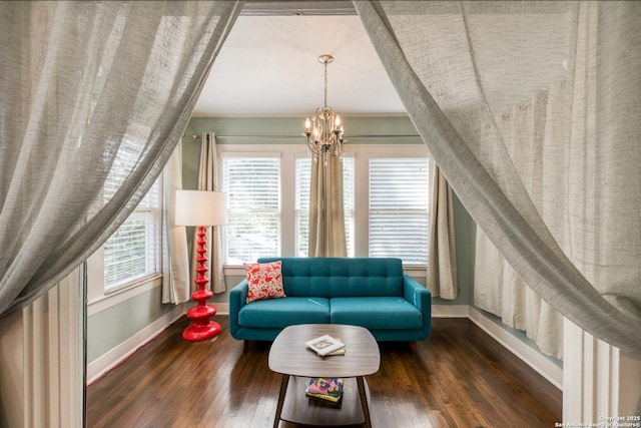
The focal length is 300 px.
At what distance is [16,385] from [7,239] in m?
0.52

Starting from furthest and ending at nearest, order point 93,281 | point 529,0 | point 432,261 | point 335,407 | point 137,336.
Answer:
point 432,261 → point 137,336 → point 93,281 → point 335,407 → point 529,0

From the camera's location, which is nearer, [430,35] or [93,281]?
[430,35]

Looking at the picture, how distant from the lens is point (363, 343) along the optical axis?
202 cm

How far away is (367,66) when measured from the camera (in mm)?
2551

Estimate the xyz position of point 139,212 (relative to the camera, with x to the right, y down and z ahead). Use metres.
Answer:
(-1.81, -0.01, 2.97)

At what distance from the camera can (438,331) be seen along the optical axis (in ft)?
10.9

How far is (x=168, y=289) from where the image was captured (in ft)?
10.8

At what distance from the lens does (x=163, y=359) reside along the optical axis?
2.62 metres

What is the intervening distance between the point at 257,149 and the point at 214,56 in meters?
2.89

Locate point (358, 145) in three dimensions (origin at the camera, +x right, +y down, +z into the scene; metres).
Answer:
(0.48, -0.87, 3.79)

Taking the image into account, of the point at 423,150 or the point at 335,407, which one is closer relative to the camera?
the point at 335,407

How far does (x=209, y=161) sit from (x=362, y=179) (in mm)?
1909

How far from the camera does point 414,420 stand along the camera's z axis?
184 centimetres

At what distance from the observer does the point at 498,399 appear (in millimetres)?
2059

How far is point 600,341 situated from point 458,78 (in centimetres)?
96

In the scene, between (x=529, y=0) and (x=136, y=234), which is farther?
(x=136, y=234)

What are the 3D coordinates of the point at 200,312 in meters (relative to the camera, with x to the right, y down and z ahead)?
(-1.25, 1.02, 3.10)

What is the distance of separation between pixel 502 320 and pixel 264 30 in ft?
10.6

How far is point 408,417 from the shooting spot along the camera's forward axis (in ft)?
6.14

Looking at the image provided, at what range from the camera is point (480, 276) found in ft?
10.9

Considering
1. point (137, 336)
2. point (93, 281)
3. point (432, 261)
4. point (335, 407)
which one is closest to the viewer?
point (335, 407)

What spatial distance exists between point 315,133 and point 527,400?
2.46m
